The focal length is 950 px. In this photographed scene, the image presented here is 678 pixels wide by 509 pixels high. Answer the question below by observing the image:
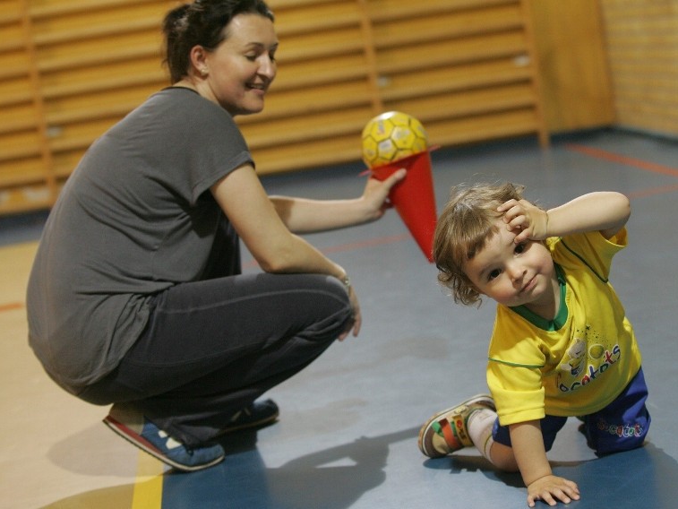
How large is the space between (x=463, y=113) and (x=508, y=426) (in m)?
5.62

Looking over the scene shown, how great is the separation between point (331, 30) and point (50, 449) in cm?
526

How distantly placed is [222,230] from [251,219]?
27cm

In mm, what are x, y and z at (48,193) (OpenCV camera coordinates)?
(-2239, -473, 7340)

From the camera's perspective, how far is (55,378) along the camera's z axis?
239 cm

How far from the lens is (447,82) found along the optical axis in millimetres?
7430

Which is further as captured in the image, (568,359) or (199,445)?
(199,445)

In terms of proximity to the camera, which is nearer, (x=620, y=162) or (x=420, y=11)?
(x=620, y=162)

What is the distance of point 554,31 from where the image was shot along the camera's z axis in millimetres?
7563

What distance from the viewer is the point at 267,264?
238cm

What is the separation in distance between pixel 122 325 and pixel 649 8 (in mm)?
5391

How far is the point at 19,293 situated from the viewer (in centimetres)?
482

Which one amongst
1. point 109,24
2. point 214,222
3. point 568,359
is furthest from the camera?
point 109,24

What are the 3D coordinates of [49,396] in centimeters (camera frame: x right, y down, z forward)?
(-97, 48, 319)

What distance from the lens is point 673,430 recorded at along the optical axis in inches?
86.0

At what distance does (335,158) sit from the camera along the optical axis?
7.39 meters

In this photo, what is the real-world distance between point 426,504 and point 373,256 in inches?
99.6

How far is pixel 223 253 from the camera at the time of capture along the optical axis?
259 centimetres

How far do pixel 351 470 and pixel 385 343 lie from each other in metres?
0.94

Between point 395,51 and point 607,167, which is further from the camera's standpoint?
point 395,51

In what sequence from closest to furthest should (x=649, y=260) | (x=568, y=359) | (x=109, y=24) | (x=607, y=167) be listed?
(x=568, y=359)
(x=649, y=260)
(x=607, y=167)
(x=109, y=24)

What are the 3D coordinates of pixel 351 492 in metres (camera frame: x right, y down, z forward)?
(0.03, 0.55, 2.21)

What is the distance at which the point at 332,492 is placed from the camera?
2225mm
